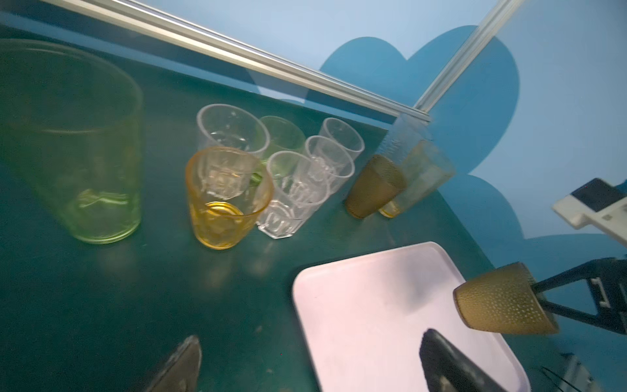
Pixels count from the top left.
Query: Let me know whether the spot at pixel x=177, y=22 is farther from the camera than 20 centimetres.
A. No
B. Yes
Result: B
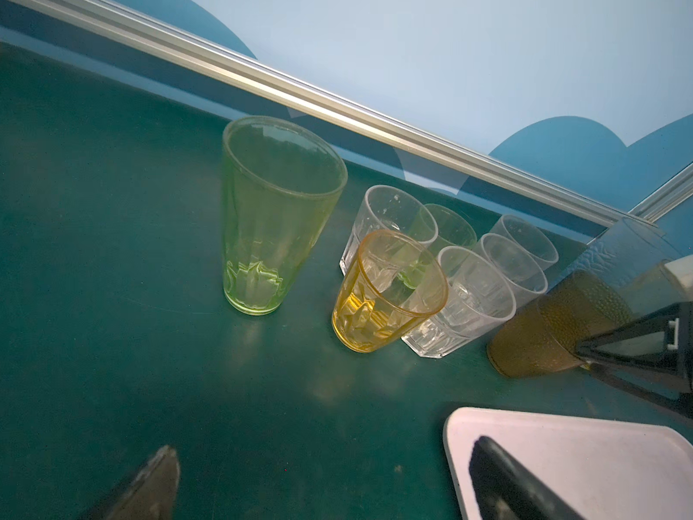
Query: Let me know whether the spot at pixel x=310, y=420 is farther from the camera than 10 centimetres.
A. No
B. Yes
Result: B
